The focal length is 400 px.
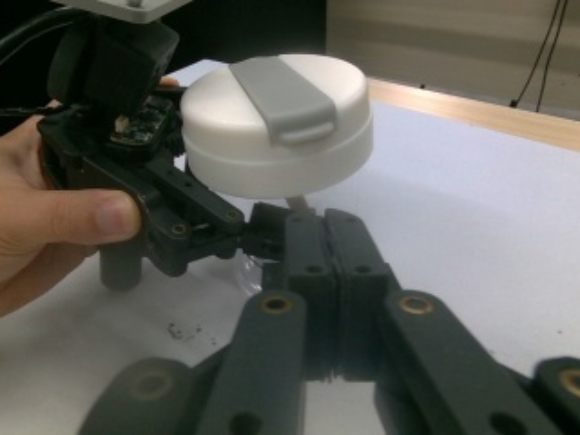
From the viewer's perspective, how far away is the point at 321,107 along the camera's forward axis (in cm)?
13.8

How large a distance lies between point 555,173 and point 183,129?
0.912 ft

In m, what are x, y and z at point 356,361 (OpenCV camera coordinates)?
(0.014, 0.030, 0.081)

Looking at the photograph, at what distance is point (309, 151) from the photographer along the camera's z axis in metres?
0.142

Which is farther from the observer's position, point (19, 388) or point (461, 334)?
point (19, 388)

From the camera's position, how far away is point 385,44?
1.490 meters

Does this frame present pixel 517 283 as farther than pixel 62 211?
Yes

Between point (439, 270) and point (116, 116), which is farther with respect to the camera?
point (439, 270)

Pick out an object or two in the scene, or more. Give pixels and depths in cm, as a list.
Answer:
- lid (280,124): 13.4 cm

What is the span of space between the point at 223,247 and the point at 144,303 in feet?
0.355

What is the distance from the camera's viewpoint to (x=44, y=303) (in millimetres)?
233

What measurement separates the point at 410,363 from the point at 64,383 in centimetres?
19.5

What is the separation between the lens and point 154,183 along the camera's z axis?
0.492ft

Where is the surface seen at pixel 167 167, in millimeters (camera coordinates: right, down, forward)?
(-48, -20, 154)

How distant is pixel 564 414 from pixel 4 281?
0.193 metres

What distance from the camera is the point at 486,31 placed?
50.07 inches

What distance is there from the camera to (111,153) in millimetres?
149

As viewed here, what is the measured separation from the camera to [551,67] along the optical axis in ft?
4.019
